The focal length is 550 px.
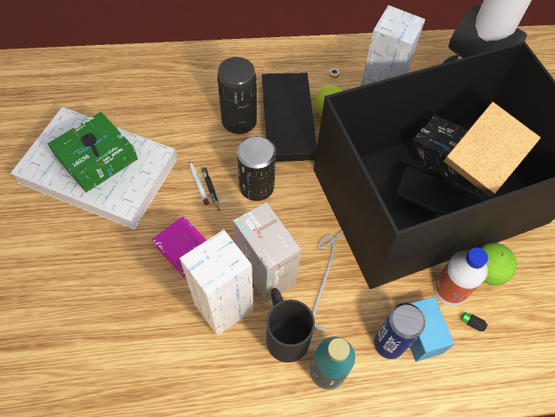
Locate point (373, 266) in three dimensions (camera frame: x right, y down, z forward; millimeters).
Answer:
(157, 94, 904)

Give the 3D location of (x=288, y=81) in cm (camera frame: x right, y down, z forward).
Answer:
(2.3, -26.1, 114.1)

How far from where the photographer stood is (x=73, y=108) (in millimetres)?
1125

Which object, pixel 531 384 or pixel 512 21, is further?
pixel 512 21

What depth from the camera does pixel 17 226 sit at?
3.280ft

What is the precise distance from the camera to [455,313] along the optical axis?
3.090ft

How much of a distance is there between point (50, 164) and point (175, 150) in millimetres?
222

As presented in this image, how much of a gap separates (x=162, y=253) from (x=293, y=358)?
0.954ft

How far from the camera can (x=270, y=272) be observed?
2.724ft

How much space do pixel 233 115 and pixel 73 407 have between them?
0.561m

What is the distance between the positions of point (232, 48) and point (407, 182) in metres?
0.501

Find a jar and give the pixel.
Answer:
(238, 94)

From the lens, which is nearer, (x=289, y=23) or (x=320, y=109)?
(x=320, y=109)

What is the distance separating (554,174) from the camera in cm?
97.0

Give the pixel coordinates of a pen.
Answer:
(199, 184)

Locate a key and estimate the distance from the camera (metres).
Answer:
(90, 142), 0.994 metres

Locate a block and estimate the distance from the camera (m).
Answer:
(432, 333), 0.858 m

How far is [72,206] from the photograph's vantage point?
1021mm

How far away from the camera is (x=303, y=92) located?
112.9cm

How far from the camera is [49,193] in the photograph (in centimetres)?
102.3
